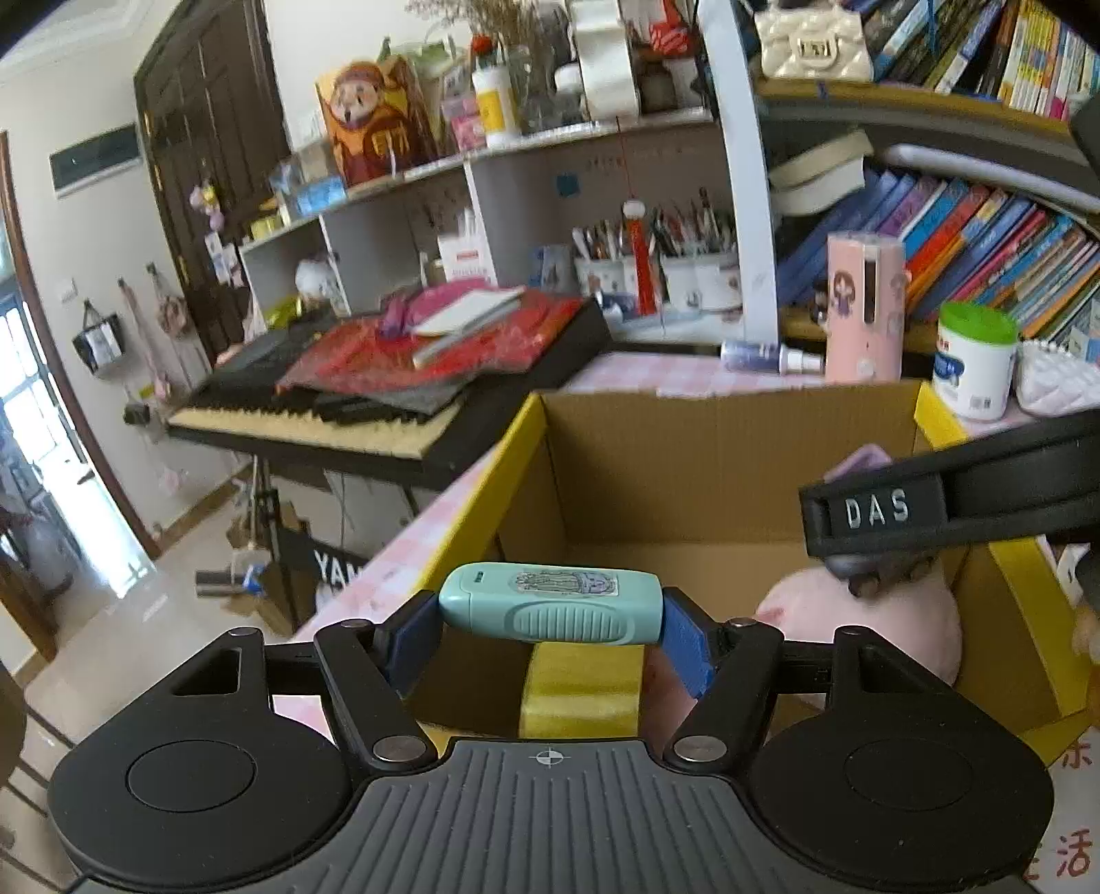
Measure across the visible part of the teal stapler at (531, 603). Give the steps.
Physical size ~ 6.3 cm
Edge pixels: (438, 598), (663, 611)
Apparent size = sqrt((663 - 438)**2 + (611 - 598)**2) = 225 px
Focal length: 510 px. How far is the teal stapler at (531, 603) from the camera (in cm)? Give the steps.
Distance = focal length * physical size / apparent size = 510 * 6.3 / 225 = 14.3 cm
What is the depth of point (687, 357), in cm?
61.2
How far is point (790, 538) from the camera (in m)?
0.32
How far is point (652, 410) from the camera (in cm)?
29.0
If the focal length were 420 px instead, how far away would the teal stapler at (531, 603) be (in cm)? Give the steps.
Distance = focal length * physical size / apparent size = 420 * 6.3 / 225 = 11.8 cm
